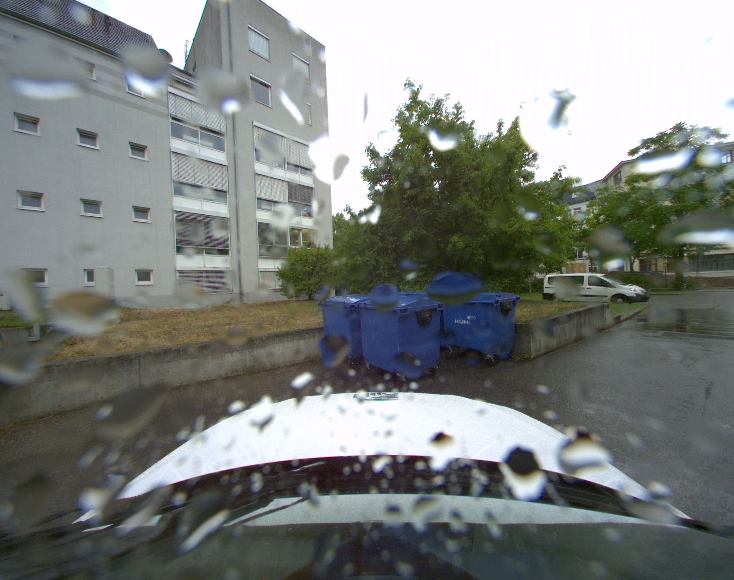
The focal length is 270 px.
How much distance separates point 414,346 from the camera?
416 centimetres

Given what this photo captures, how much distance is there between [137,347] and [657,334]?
11.9m

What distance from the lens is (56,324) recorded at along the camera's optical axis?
7.93 m

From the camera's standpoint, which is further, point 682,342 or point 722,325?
point 722,325

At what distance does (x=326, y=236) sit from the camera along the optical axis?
21243 millimetres

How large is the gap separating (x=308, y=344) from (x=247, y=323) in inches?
102

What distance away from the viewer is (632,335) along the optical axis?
7.35 m

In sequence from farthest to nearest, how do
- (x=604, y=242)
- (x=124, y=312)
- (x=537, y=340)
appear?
(x=604, y=242), (x=124, y=312), (x=537, y=340)

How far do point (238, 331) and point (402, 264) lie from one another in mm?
5871

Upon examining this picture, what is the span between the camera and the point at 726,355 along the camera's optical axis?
520 centimetres

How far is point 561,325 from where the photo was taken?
20.4 feet

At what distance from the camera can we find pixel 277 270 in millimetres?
18244

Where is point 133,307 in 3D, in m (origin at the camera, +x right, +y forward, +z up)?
(-11.48, 13.22, -0.91)

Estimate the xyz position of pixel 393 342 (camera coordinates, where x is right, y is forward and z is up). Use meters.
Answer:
(0.32, 4.16, -0.81)

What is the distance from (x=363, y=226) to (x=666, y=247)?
3130cm

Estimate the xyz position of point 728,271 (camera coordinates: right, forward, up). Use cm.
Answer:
(5434, 4187, 249)

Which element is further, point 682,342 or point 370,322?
point 682,342

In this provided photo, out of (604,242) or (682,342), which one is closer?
(682,342)

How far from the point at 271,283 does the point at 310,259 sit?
5.07 metres

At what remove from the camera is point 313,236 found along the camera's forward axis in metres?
23.7

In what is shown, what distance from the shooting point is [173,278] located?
47.0 ft

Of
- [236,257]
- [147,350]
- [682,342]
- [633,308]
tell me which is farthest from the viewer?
[236,257]

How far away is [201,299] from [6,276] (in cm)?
666
